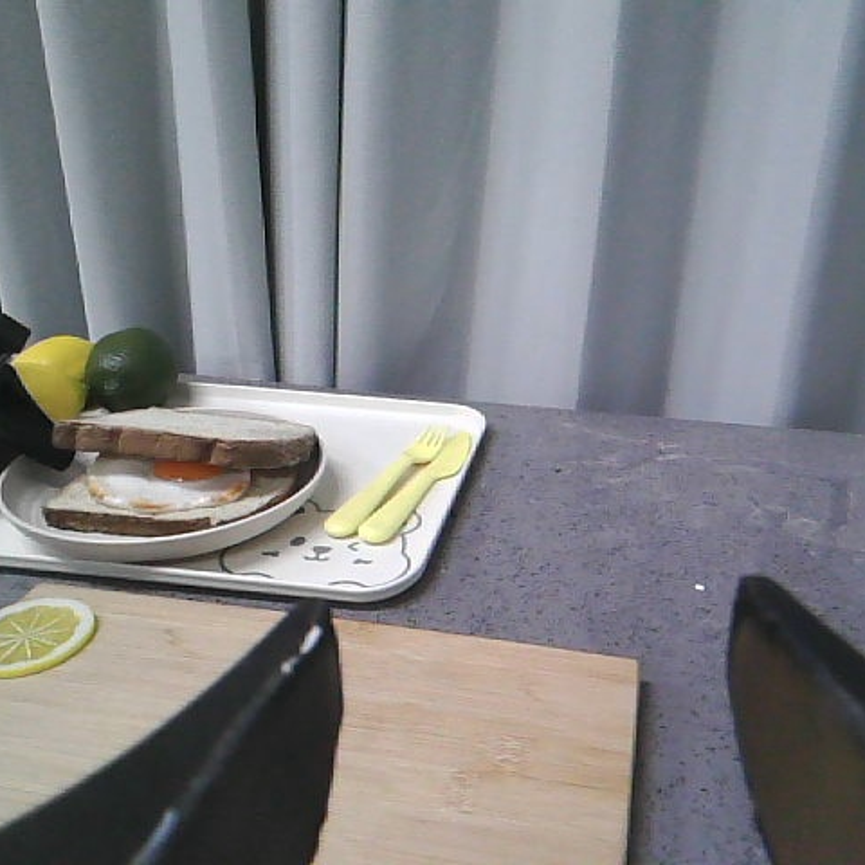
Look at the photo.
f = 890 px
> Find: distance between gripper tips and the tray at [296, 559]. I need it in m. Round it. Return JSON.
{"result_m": 0.44}
